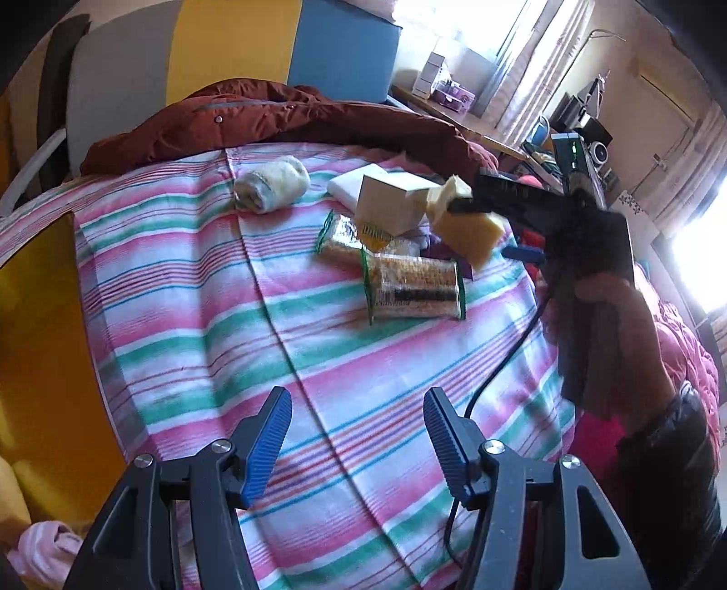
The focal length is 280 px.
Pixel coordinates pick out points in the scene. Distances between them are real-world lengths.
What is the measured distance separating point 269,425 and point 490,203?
0.21 m

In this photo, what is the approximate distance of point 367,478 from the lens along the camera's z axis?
15.8 cm

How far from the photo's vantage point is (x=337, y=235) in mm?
250

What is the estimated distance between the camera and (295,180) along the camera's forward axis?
9.94 inches

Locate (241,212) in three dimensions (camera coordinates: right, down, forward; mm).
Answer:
(-116, -106, 250)

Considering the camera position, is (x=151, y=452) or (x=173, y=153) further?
(x=173, y=153)

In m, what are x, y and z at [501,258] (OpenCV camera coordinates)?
(0.211, -0.085, 0.364)

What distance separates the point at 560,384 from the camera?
0.827 ft

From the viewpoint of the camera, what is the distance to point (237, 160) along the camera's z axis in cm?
30.4

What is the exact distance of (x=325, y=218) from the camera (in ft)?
0.93

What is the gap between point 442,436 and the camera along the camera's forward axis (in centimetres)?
9.2

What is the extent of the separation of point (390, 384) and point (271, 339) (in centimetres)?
9.3

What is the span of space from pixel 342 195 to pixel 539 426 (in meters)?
0.33

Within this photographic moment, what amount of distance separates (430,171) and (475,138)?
2.044ft

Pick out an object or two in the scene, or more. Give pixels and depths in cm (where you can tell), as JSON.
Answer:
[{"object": "striped cloth", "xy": [282, 318], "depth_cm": 20.4}, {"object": "yellow box", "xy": [41, 341]}, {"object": "rolled white sock", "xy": [271, 184], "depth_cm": 23.5}, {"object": "pink cloth", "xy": [41, 549]}, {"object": "chair", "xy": [236, 50]}]

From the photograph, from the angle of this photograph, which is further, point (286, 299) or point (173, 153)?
point (173, 153)

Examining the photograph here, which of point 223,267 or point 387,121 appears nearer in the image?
point 223,267

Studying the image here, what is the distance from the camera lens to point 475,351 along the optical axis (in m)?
0.25
